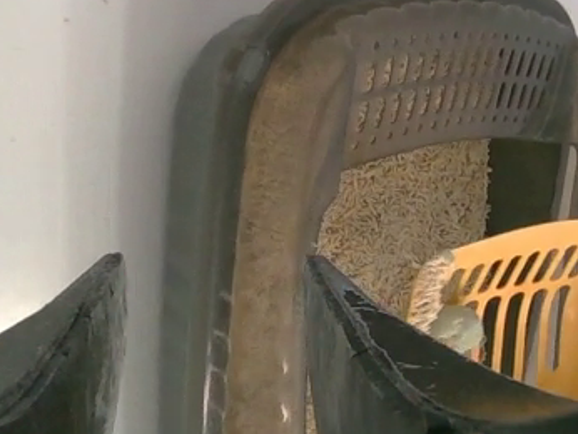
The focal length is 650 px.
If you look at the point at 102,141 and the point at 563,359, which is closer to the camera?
the point at 102,141

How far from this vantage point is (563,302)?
0.281 metres

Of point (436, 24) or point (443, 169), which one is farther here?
point (443, 169)

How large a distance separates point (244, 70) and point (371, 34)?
51 mm

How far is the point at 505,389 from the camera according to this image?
77 mm

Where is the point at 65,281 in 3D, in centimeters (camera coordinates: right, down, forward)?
(-9.1, 2.6, 25.9)

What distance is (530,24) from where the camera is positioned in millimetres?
309

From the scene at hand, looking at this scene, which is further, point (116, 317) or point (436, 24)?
point (436, 24)

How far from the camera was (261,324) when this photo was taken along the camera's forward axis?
238 millimetres

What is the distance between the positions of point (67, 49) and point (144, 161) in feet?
0.191

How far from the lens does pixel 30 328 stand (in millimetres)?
97

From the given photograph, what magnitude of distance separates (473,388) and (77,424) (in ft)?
0.183

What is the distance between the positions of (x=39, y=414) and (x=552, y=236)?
8.97 inches

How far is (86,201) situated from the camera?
0.839ft

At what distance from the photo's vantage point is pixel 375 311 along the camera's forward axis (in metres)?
0.110

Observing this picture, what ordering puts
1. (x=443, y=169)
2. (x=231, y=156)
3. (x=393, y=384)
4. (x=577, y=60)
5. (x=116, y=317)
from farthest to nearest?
1. (x=443, y=169)
2. (x=577, y=60)
3. (x=231, y=156)
4. (x=116, y=317)
5. (x=393, y=384)

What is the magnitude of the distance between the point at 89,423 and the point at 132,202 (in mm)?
177

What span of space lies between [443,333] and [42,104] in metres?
0.173

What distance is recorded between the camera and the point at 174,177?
27.5 cm

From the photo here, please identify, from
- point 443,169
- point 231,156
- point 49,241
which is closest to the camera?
point 231,156

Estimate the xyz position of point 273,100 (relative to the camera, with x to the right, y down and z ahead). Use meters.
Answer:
(-0.006, -0.039, 0.219)

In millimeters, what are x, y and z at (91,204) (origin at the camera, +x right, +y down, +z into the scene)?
(-80, -5, 257)

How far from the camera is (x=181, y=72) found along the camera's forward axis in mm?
270
